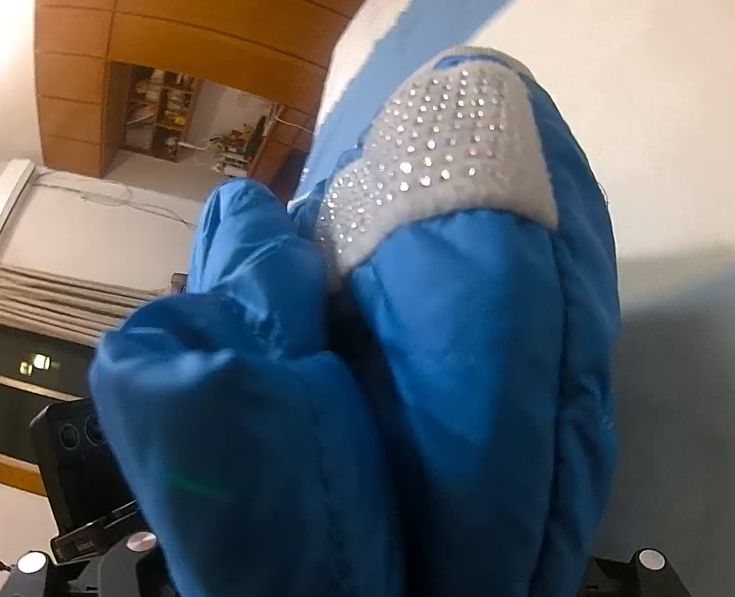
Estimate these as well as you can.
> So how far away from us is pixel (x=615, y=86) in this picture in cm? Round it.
16cm
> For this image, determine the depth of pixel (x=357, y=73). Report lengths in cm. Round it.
68cm
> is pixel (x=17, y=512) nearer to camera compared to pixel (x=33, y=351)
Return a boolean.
true
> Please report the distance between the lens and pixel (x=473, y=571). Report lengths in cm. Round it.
5cm
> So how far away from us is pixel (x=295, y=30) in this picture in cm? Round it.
189cm
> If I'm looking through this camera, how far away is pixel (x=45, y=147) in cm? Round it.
230cm
